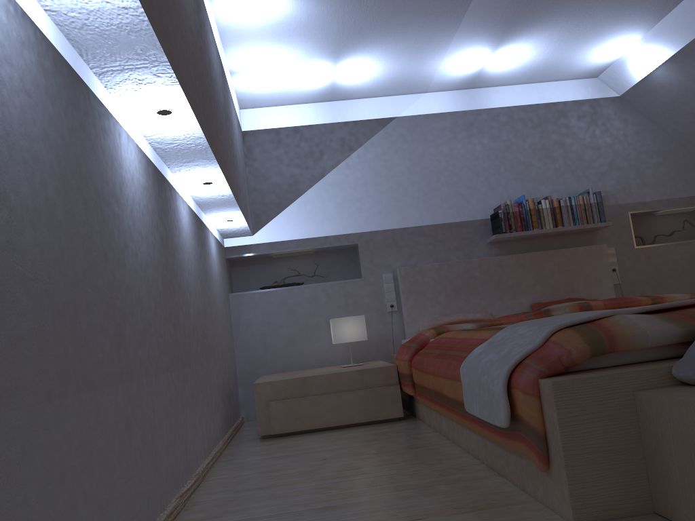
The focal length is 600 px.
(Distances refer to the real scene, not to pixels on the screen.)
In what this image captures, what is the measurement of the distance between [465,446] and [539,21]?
2.79 meters

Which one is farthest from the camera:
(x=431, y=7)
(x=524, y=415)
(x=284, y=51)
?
(x=284, y=51)

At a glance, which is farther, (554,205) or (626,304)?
(554,205)

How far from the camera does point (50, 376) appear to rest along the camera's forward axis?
47.9 inches

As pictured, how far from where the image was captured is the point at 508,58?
14.3ft

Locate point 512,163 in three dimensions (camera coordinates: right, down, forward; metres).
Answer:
(1.32, -0.78, 4.82)

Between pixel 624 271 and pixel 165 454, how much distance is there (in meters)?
3.94

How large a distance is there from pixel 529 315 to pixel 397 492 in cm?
183

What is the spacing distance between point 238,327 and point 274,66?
6.18ft

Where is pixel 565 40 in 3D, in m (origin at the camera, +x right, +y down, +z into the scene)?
(1.52, -1.54, 4.20)

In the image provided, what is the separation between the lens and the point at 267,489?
89.6 inches

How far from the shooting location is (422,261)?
4.66 metres

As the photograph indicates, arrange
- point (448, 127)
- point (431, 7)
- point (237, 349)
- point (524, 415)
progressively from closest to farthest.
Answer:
point (524, 415)
point (431, 7)
point (237, 349)
point (448, 127)

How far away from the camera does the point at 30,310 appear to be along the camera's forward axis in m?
1.16

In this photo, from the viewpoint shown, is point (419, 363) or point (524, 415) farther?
point (419, 363)

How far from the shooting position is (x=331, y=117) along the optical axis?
4.76m

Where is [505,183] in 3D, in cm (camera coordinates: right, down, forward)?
(126, -61, 479)

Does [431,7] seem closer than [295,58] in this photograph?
Yes

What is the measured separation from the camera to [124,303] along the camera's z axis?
1.79 m

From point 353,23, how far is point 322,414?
2.34 meters

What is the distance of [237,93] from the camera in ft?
14.5

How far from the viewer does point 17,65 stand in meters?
1.22

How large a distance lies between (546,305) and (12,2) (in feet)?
13.1
